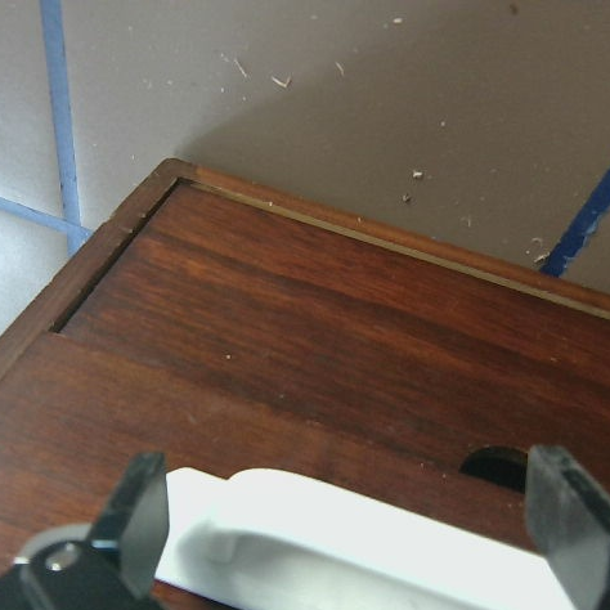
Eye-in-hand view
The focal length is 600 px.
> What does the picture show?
A gripper is over a wooden box with a recessed panel and a white object on it, resting on a grey surface marked with blue lines and scattered with small debris.
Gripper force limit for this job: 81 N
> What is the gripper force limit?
81 N
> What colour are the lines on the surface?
The lines are blue.
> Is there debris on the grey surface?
Yes, small bits are scattered there.
